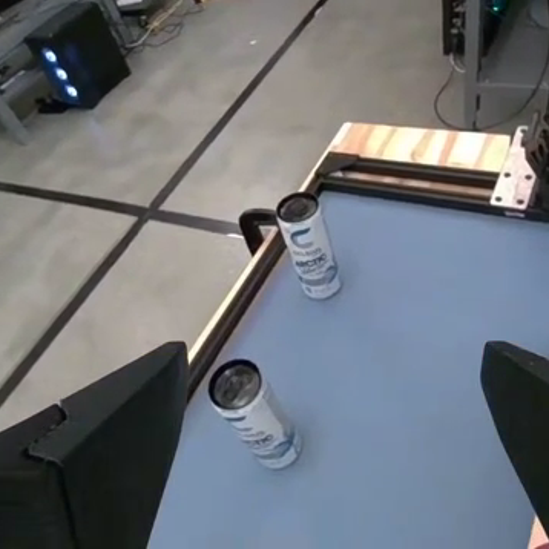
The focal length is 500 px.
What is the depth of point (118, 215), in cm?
239.6
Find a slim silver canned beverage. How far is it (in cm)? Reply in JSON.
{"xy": [243, 397], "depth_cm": 46.7}
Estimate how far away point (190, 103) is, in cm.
293.2
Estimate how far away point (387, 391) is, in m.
0.60
